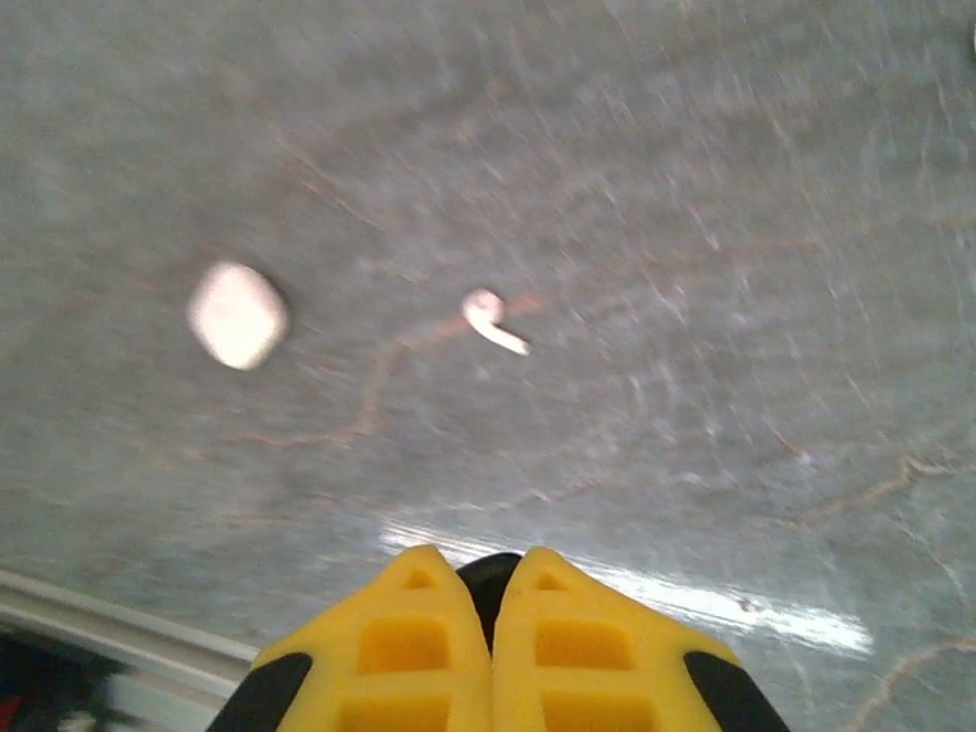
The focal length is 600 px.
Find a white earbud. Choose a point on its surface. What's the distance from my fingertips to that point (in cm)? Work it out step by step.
Where the fingertips would meet: pixel (496, 585), depth ≈ 9.3 cm
White earbud: pixel (482, 308), depth ≈ 26.8 cm
Forward = object depth - fingertip depth = 26.8 - 9.3 = 17.5 cm
Right of the fingertips ≈ -0.6 cm
Down from the fingertips ≈ -5.9 cm
Straight-line distance = √(forward² + right² + down²) = √(17.5² + (-0.6)² + (-5.9)²) = 18.5 cm
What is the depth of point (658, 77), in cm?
24.4
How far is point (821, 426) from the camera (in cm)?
22.7
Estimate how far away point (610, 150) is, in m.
0.251
